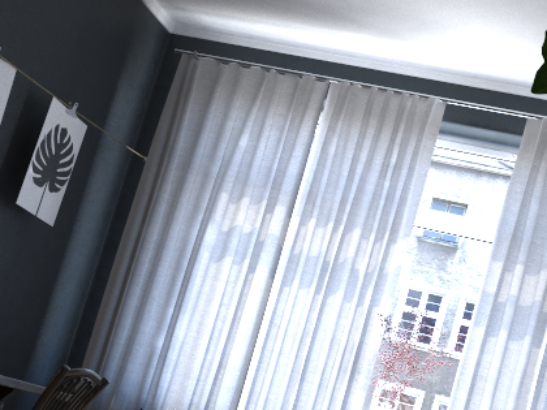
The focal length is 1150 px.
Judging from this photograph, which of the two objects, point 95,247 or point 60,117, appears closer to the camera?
point 60,117

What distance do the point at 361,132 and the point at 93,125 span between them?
148 centimetres

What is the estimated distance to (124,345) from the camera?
6.39 m

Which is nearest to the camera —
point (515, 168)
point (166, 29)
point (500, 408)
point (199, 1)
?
point (500, 408)

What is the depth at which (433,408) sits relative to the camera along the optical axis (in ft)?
20.4

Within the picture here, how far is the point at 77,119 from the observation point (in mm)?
6041

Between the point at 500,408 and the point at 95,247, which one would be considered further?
the point at 95,247

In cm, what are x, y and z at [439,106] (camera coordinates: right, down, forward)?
(90, -53, 627)

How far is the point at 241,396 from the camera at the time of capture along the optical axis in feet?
20.1

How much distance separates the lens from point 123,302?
6512 millimetres

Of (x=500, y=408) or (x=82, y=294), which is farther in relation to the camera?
(x=82, y=294)

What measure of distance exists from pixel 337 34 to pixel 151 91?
1250 mm

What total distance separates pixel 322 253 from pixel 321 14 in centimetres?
127

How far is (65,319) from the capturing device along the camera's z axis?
21.5ft

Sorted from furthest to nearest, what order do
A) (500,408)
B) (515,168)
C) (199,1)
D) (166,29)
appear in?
(166,29) > (199,1) > (515,168) > (500,408)

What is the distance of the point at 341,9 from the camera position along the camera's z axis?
239 inches

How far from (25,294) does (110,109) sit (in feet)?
3.87

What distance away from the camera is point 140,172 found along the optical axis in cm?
687

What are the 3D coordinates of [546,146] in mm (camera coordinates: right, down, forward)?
(1429, -305, 6056)

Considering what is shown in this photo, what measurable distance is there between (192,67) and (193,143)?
477mm

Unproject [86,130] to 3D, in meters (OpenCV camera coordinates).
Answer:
(-1.02, -0.40, 6.37)

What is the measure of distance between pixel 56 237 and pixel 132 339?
2.29 feet

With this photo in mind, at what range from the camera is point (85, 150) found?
6398mm
